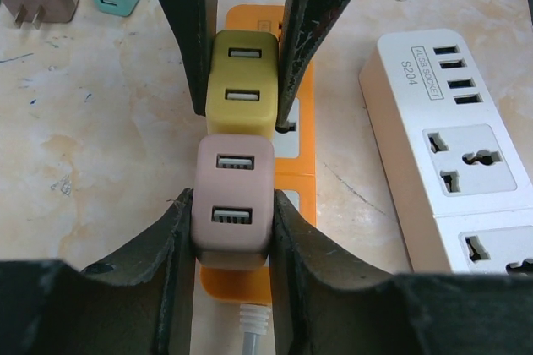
Camera's view: is leftward or rightward the way to push the orange plastic power strip at pixel column 238, row 286 so it ends up touching the white plastic power strip at pixel column 476, row 228?

rightward

If the white plastic power strip at pixel column 476, row 228 rolls and bumps the orange plastic power strip at pixel column 238, row 286, does the orange plastic power strip at pixel column 238, row 286 get pushed left or right as the camera sees it?

left

